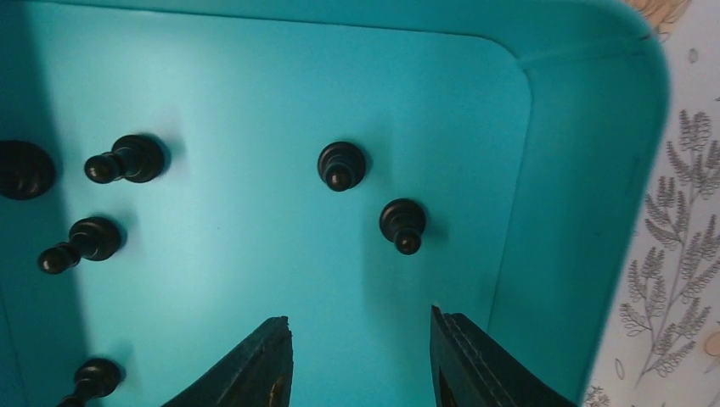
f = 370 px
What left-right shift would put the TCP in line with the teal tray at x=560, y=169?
5.1 cm right
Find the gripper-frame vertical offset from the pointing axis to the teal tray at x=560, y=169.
3.9 cm up
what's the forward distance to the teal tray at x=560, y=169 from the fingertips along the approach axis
2.2 cm
